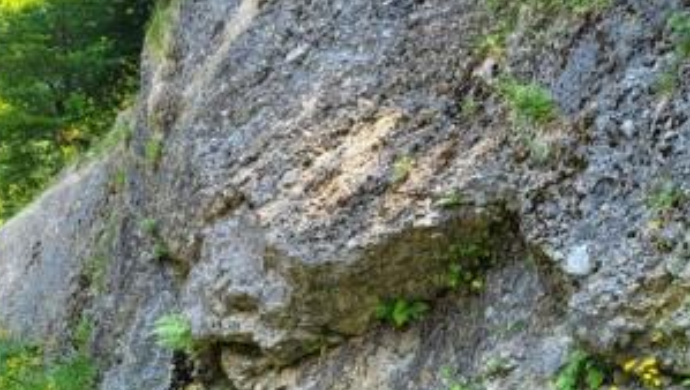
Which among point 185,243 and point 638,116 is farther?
point 185,243

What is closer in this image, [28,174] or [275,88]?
[275,88]

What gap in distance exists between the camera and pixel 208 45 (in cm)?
815

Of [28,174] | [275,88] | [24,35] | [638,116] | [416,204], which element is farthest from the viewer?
[28,174]

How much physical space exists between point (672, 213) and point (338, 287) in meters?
2.41

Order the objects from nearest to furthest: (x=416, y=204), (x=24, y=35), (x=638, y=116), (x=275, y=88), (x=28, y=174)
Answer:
(x=638, y=116)
(x=416, y=204)
(x=275, y=88)
(x=24, y=35)
(x=28, y=174)

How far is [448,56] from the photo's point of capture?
20.2ft

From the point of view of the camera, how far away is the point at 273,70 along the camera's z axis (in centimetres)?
716

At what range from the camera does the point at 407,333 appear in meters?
5.73

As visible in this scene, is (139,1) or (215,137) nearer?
(215,137)

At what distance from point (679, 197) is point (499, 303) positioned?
1.43m

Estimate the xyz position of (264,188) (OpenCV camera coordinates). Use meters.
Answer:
(-0.60, -0.05, 6.55)

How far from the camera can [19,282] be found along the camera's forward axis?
12.4m

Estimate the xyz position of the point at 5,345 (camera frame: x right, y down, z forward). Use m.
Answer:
(-4.20, 1.88, 10.91)

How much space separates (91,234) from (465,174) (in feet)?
20.9

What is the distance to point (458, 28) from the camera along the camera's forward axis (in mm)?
6242

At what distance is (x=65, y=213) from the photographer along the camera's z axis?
39.2ft

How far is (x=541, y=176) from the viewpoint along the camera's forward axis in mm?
5054

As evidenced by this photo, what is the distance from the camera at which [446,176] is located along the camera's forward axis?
18.5ft

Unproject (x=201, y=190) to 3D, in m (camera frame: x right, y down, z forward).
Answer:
(-1.18, -0.03, 7.24)

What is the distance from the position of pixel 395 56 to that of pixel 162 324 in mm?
2863

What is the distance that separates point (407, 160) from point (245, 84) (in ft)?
6.69

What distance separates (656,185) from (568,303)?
80cm
